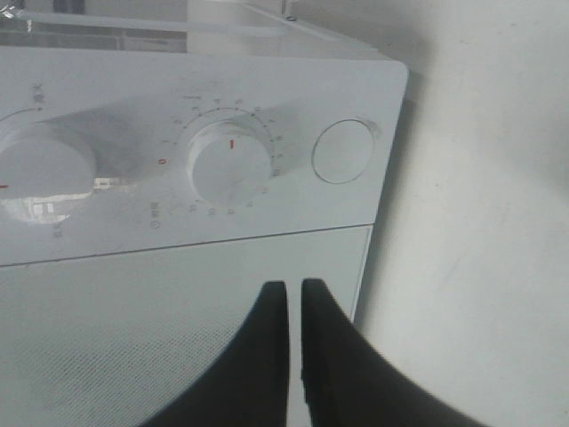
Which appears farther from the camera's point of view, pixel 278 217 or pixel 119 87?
pixel 278 217

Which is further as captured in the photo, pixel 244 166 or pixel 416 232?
pixel 416 232

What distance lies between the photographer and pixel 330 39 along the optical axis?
0.268m

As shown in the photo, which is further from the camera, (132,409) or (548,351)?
(132,409)

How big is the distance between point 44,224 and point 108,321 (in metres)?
0.065

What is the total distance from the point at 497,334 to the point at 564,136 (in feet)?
0.281

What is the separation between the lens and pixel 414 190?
9.61 inches

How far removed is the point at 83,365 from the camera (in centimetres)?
24.2

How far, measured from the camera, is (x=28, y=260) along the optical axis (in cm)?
20.5

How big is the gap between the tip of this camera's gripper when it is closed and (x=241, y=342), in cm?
3.7

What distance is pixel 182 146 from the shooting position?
0.658ft

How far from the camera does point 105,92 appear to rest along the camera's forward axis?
0.594 ft

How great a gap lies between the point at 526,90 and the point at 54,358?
0.842 ft

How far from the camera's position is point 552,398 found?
167 mm

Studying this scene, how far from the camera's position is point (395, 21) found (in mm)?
263

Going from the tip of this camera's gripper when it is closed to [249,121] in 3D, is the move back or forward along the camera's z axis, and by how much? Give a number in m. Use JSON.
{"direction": "forward", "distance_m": 0.085}

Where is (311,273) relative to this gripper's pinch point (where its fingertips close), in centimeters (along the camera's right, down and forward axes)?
(1.6, 1.4, 14.3)

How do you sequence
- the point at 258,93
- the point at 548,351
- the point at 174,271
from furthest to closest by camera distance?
the point at 174,271, the point at 258,93, the point at 548,351

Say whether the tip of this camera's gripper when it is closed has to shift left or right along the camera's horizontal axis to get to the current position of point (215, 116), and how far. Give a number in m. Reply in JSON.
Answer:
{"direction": "left", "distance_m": 0.031}

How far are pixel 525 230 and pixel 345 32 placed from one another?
200 mm

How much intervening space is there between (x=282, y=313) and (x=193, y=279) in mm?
151

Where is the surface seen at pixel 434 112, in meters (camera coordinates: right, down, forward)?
(0.077, -0.044, 0.230)

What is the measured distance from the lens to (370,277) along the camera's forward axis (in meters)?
0.285

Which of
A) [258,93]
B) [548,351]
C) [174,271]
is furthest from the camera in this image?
[174,271]

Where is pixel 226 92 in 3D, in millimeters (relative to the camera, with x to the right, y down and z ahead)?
(-26, -46, 196)

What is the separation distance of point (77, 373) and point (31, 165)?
130 millimetres

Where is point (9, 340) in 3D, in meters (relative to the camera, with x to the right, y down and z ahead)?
(-0.135, 0.070, 0.220)
